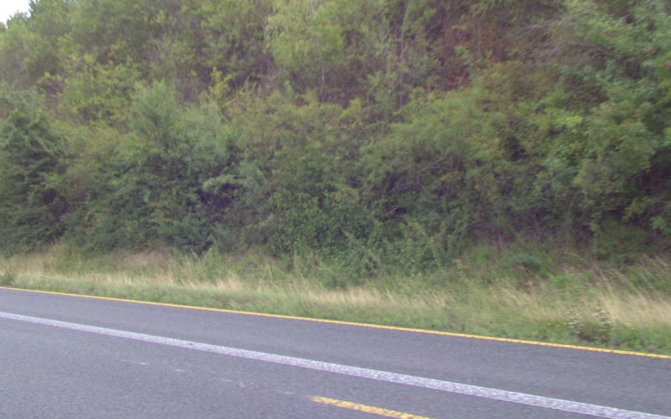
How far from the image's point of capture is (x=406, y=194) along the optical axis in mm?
14856

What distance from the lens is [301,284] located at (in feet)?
43.1

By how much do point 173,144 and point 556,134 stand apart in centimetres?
1031

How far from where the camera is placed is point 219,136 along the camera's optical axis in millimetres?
18123

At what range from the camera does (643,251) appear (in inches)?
457

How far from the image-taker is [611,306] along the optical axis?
10226mm

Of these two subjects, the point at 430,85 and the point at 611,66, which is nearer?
the point at 611,66

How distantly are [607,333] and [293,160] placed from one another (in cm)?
875

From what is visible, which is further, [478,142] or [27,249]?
[27,249]

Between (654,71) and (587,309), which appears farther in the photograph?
(654,71)

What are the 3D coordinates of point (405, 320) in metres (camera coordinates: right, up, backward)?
(1.00, -1.59, -9.73)

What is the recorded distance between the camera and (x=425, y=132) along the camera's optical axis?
12851 mm

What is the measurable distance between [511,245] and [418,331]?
14.8ft

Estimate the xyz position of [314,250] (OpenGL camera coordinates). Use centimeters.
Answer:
(-51, -93, -1500)

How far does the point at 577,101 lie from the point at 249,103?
9266 mm

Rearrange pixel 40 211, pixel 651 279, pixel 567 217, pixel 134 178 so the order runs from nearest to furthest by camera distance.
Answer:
pixel 651 279, pixel 567 217, pixel 134 178, pixel 40 211

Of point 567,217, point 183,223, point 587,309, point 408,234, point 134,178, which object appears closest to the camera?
point 587,309

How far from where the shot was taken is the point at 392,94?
15.7 metres

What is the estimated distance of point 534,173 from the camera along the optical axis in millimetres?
13108

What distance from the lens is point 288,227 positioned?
15642mm

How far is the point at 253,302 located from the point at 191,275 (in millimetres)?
3826

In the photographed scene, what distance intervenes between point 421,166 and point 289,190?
3482mm

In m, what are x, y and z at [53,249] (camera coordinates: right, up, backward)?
(-9.96, -1.37, -21.98)
